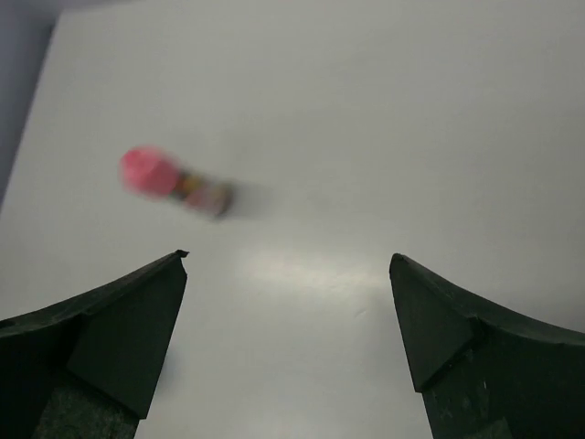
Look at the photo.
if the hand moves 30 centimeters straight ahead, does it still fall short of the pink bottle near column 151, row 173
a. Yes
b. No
b. No
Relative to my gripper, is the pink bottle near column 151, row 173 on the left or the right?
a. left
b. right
a. left
